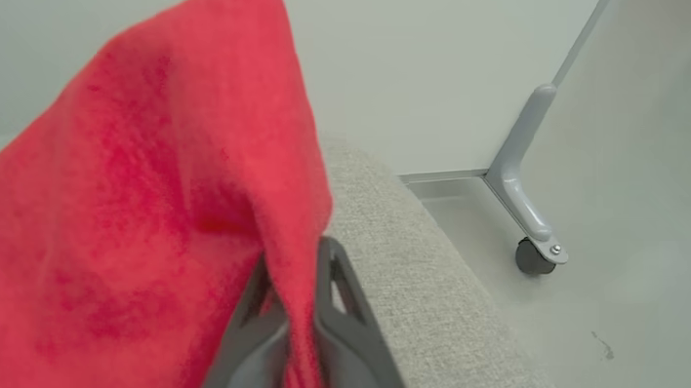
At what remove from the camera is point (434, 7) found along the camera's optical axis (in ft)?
1.993

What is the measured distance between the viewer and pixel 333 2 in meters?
0.549

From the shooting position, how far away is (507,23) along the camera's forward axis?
26.26 inches

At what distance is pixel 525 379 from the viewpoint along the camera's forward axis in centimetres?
20.9

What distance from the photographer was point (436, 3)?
1.984 ft

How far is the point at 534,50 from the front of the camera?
0.717m

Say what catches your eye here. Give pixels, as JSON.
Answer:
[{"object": "red garment", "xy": [51, 304]}, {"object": "castor leg", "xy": [535, 241]}]

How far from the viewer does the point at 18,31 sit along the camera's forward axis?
17.06 inches

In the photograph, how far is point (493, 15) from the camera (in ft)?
2.128

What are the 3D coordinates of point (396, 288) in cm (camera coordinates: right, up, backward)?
(2.4, -4.5, -23.3)

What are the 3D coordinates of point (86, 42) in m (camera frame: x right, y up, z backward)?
(-0.262, 0.155, -0.466)

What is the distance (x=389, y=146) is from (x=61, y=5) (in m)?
0.467
